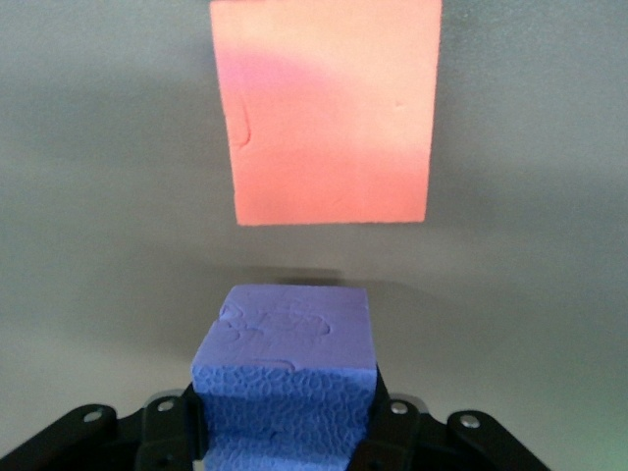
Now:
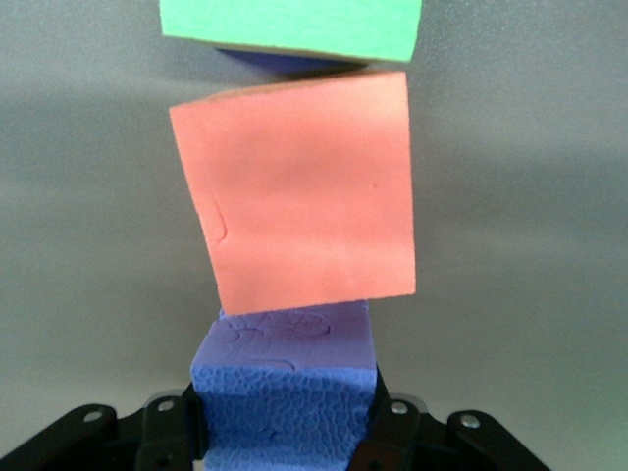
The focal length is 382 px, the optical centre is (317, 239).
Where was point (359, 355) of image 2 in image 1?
moved
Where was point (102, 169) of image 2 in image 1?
[128, 86]
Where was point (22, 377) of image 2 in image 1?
[26, 292]
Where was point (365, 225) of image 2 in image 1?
[384, 143]
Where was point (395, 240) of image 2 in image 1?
[411, 163]
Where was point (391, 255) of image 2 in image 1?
[405, 178]
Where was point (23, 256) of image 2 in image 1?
[40, 168]
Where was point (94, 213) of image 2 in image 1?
[115, 131]
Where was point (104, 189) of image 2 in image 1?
[127, 108]
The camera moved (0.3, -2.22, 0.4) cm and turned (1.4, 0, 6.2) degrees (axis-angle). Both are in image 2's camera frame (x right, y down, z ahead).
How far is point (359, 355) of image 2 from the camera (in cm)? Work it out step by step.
Match in image 1: it moved, so can't triangulate
Depth ~ 12.1 cm
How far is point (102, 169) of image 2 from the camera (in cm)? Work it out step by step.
Match in image 1: (128, 86)
Lens distortion: small
With the camera's turn undone = (128, 86) rotated by (-1.4, 0, -6.2) degrees = (115, 118)
Parallax in y = 118 - 169 = -51 px
Pixels from centre = 118 - 239 = -121 px
Depth = (focal length * move down - pixels from centre * move ahead) / parallax = (382 * (-2.22) - (-121) * 0.4) / (-51) = (-848.04 - (-48.4)) / (-51) = -799.64 / (-51) = 15.7 cm
